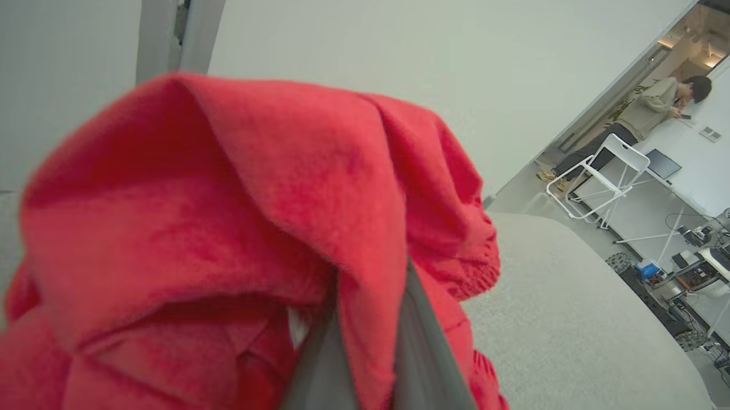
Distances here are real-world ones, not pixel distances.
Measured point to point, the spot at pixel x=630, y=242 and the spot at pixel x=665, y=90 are 1.28 m apart.
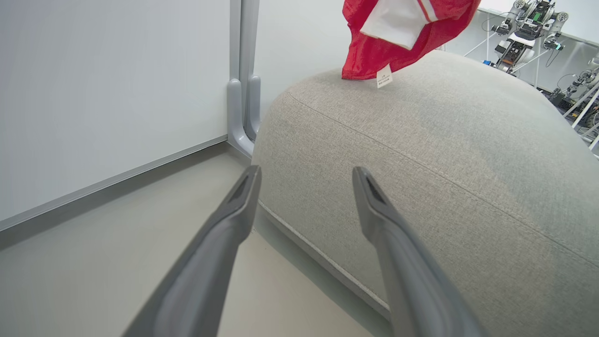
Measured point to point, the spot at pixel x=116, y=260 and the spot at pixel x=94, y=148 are 0.23 m apart.
